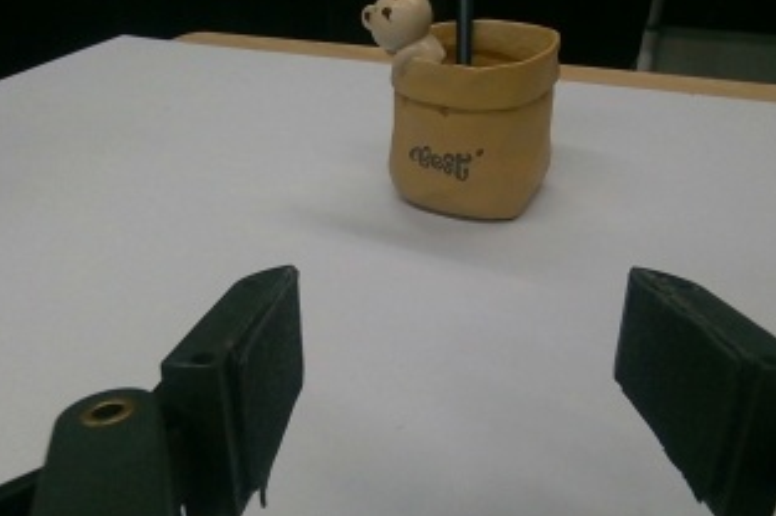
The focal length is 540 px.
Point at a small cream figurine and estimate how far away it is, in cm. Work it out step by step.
Pixel: (405, 38)
Edge pixels: (374, 41), (430, 22)
Apparent size = sqrt((430 - 374)**2 + (41 - 22)**2) = 59 px
Physical size ~ 2.6 cm
Depth = focal length * physical size / apparent size = 540 * 2.6 / 59 = 23.8 cm
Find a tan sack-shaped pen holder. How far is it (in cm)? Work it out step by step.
Pixel: (472, 110)
Edge pixels: (395, 111), (548, 124)
Apparent size = sqrt((548 - 395)**2 + (124 - 111)**2) = 154 px
Physical size ~ 7.2 cm
Depth = focal length * physical size / apparent size = 540 * 7.2 / 154 = 25.2 cm
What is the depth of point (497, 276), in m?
0.241
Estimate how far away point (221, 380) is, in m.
0.071
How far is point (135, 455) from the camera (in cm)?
6.1
